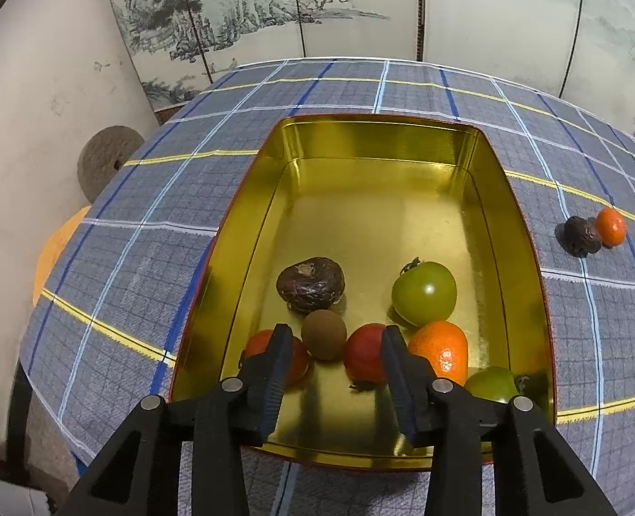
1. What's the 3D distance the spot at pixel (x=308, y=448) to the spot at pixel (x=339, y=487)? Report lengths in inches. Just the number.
1.1
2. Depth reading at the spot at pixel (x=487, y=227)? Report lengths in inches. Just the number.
7.3
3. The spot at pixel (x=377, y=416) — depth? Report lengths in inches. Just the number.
5.2
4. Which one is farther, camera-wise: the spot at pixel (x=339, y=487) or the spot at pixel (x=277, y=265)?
spot at pixel (x=277, y=265)
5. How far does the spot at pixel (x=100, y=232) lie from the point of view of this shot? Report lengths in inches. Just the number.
9.9
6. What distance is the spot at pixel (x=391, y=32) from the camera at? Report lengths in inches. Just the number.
25.0
